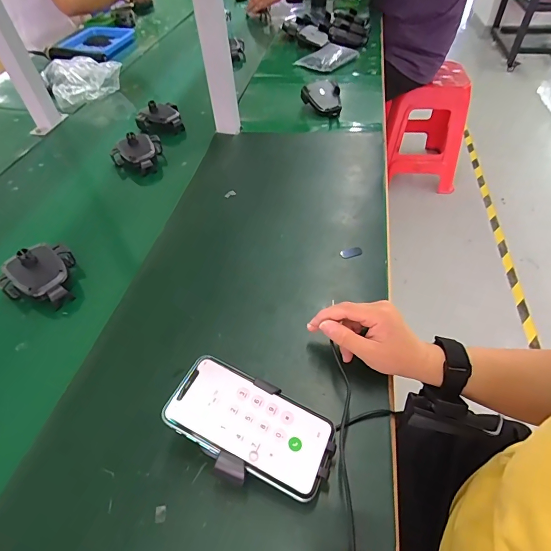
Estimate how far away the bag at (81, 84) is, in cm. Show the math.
Edges: (41, 74), (120, 74)
True size parallel to the image plane ≈ 20.1 cm
Size in the image = 120 - 41 = 79 px
Focal length ≈ 360 px
Distance = focal length · true size / size in the image = 360 · 20.1 / 79 = 91.6 cm
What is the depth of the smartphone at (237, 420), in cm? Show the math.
Edges: (174, 390), (328, 474)
True size parallel to the image plane ≈ 16.0 cm
Size in the image = √((328 - 174)² + (474 - 390)²) = 175 px
Distance = focal length · true size / size in the image = 360 · 16.0 / 175 = 32.9 cm
